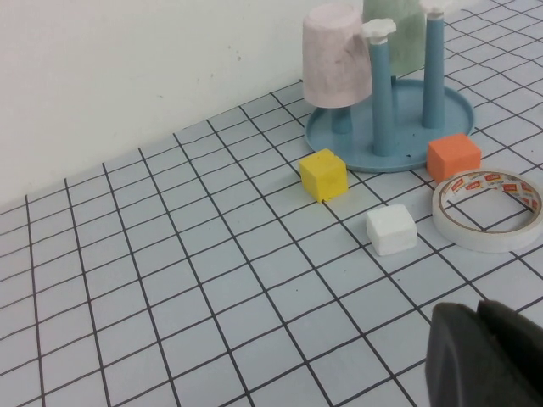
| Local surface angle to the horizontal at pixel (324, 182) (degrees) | 87 degrees |
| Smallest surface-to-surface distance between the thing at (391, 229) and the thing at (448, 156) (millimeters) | 64 millimetres |
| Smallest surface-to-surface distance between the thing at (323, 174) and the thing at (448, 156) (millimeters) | 78 millimetres |
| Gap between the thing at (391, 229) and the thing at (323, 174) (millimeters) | 67 millimetres |
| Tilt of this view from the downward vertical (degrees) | 52 degrees |
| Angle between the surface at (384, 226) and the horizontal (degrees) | 5 degrees |
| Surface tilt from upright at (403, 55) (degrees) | 4 degrees |
